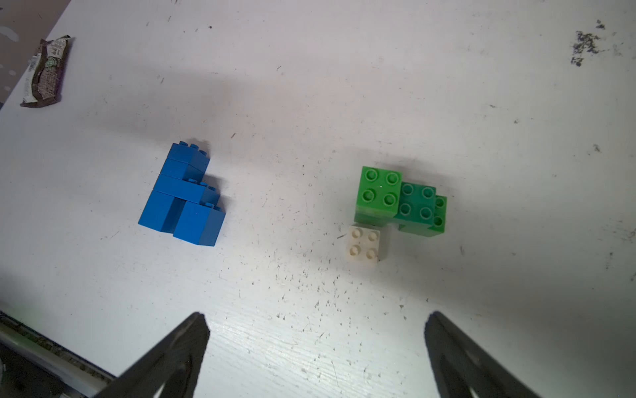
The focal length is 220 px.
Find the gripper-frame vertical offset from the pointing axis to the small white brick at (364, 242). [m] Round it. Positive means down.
0.05
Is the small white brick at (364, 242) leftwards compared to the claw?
No.
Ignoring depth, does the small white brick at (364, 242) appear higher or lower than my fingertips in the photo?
Higher.
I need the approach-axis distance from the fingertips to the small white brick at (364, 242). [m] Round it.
0.12
